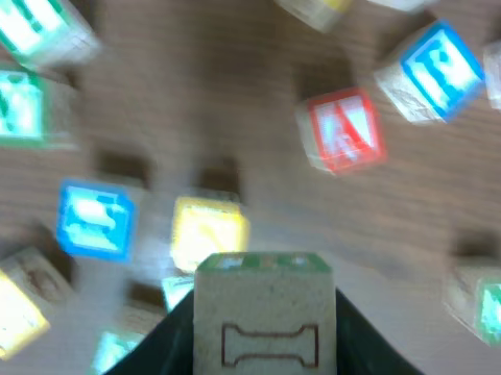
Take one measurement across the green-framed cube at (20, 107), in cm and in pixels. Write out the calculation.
True span ≈ 3.4 cm
Endpoints: (20, 68), (20, 147)
Span in pixels = 147 - 68 = 79 px
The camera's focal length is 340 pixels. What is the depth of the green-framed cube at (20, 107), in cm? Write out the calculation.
Depth = focal length · true span / span in pixels = 340 · 3.4 / 79 = 14.6 cm
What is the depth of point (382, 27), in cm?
18.1
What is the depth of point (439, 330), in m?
0.210
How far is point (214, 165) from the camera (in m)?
0.185
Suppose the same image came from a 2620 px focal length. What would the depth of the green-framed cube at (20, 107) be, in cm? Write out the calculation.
Depth = focal length · true span / span in pixels = 2620 · 3.4 / 79 = 112.8 cm
